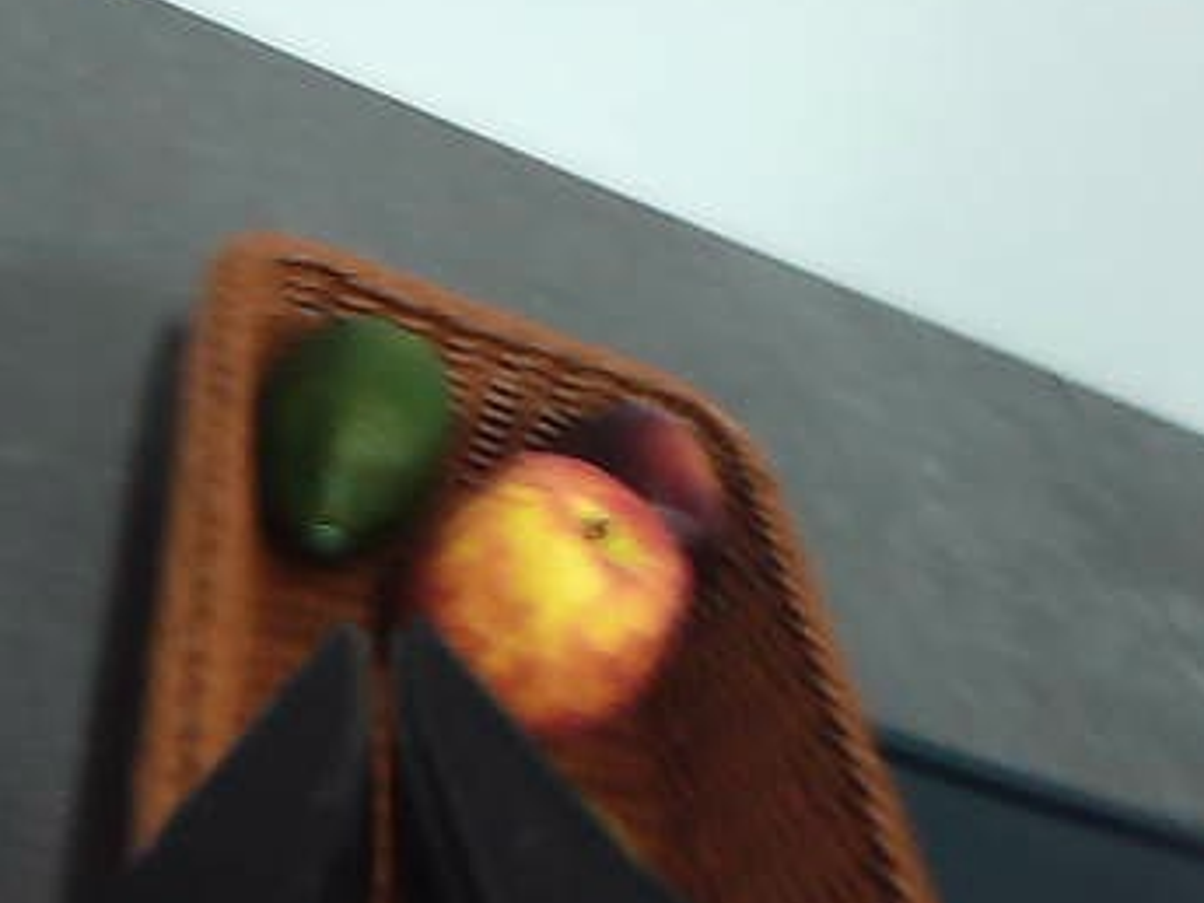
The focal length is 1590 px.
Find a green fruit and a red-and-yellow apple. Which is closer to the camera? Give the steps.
Green fruit: pixel (351, 425), depth ≈ 43.3 cm
Red-and-yellow apple: pixel (554, 582), depth ≈ 39.3 cm
Compare the depths: 39.3 < 43.3
Closer: red-and-yellow apple
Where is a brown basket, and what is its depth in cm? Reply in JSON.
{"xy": [750, 785], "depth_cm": 42.5}
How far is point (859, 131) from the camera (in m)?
0.821
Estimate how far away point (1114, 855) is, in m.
0.538
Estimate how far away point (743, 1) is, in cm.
77.5
